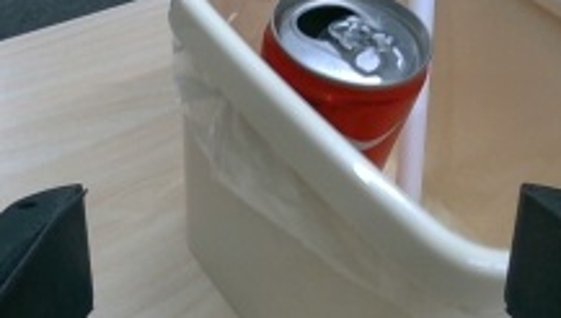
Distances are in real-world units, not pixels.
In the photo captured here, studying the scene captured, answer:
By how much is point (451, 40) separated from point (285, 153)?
16.1 cm

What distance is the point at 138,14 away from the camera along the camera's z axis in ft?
1.418

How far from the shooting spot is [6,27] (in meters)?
1.391

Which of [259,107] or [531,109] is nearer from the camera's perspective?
[259,107]

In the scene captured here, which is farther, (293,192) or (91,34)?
(91,34)

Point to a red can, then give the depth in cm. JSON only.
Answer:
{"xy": [350, 65], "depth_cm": 18.0}

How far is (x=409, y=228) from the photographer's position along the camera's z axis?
0.473ft

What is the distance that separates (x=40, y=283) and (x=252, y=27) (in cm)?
18.0

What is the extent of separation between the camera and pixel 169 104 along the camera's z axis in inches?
14.60

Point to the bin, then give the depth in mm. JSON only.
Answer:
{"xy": [332, 257], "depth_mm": 176}

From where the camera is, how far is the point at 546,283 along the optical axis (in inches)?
3.41

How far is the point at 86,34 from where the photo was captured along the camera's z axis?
40.7 centimetres

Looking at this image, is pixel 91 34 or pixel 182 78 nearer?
pixel 182 78

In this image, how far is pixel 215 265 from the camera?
10.78 inches

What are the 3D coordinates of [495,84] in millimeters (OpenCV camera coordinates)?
(105, -37, 282)

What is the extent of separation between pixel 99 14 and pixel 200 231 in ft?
0.762

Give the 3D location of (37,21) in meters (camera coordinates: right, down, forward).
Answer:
(-0.624, -0.351, 1.424)

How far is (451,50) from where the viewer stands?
0.293 m

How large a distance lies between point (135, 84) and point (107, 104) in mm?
28
